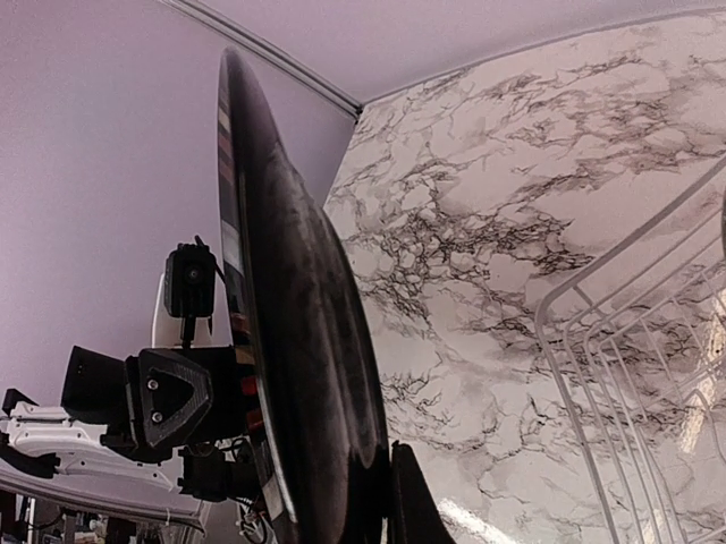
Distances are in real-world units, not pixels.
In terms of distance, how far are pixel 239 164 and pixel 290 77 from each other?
0.83 m

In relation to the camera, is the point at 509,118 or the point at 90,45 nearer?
the point at 509,118

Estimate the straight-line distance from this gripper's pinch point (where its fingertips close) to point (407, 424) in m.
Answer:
0.34

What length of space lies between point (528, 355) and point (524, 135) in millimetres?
263

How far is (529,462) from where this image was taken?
0.945 feet

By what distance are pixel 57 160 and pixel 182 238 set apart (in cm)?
28.8

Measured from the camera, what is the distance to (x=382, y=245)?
0.57m

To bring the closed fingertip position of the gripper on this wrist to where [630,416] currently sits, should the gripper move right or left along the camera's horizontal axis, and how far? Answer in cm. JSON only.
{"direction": "right", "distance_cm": 21.1}

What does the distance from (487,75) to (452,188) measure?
20.0 cm

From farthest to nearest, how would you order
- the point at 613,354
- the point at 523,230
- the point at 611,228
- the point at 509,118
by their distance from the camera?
the point at 509,118
the point at 523,230
the point at 611,228
the point at 613,354

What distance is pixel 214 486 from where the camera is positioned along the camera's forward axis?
0.51 m

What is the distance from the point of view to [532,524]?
0.850 ft

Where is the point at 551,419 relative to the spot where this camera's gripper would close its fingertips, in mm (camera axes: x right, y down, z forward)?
(169, 77, 195)

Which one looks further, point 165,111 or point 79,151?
point 165,111

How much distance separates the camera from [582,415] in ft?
0.88

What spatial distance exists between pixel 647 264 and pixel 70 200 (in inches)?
32.17

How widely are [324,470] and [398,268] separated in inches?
18.37

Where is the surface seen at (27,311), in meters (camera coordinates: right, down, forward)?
(-0.583, 0.075, 0.528)

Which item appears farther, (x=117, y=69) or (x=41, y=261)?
(x=117, y=69)

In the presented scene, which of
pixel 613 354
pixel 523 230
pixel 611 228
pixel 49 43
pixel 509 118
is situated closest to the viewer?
pixel 613 354

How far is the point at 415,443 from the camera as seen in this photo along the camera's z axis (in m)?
0.39

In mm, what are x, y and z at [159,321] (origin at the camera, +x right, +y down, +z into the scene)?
(-147, 39, 270)

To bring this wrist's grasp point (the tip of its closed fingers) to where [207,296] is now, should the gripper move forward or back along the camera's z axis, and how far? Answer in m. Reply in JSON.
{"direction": "forward", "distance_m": 0.181}

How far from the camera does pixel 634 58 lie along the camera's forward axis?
31.9 cm

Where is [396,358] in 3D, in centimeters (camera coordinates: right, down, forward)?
(5.2, 10.9, 46.4)

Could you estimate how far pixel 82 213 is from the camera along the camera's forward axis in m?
0.58

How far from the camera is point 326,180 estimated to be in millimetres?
853
